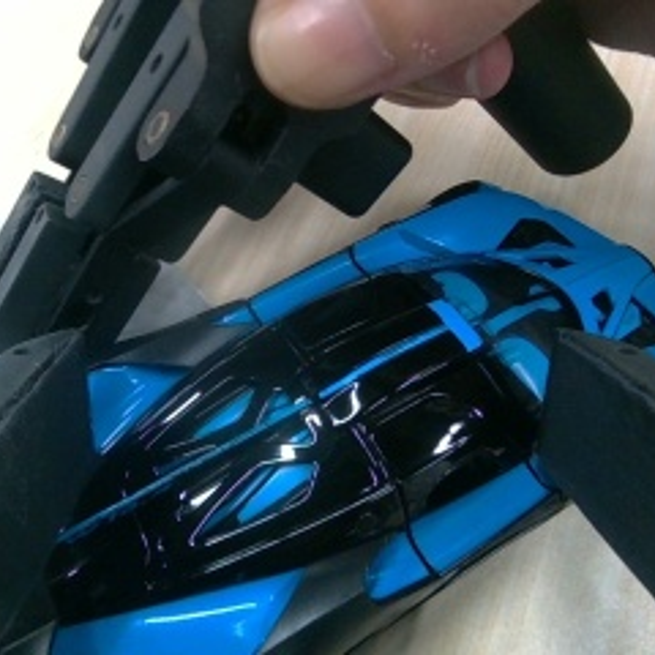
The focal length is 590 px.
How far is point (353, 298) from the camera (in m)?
0.11
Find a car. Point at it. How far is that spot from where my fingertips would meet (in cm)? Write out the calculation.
Where the fingertips would meet: pixel (310, 367), depth ≈ 11.4 cm
Car: pixel (312, 476), depth ≈ 9.2 cm
Ahead = object depth - fingertip depth = 9.2 - 11.4 = -2.2 cm
Right of the fingertips ≈ -0.1 cm
Down from the fingertips ≈ 1.6 cm
Straight-line distance = √(ahead² + right² + down²) = √((-2.2)² + (-0.1)² + 1.6²) = 2.7 cm
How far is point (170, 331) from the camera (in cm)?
11.3
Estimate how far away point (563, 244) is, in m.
0.13
